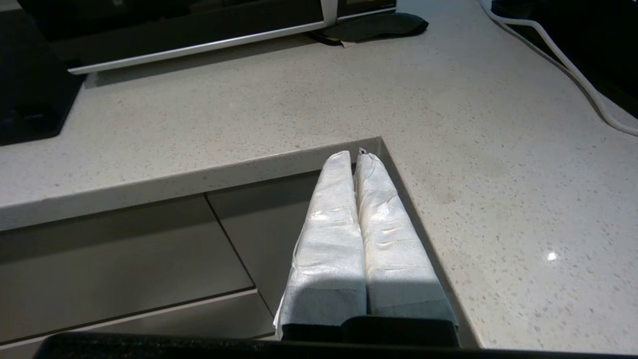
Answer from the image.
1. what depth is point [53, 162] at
It's 37.8 cm away.
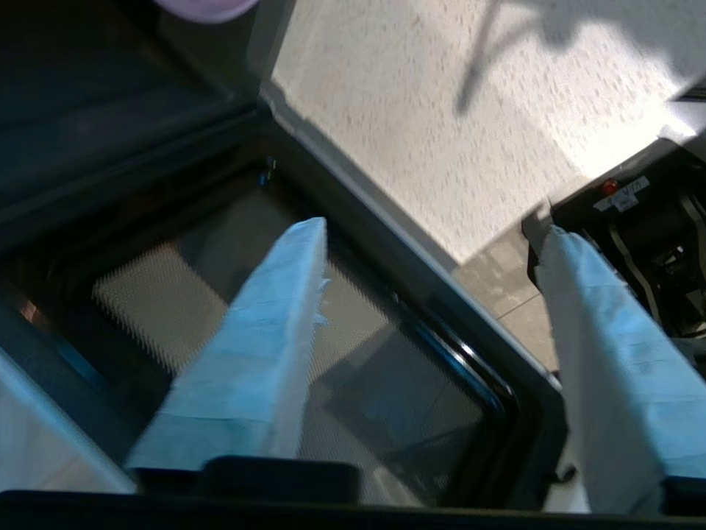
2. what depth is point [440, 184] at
It's 37.9 cm away.
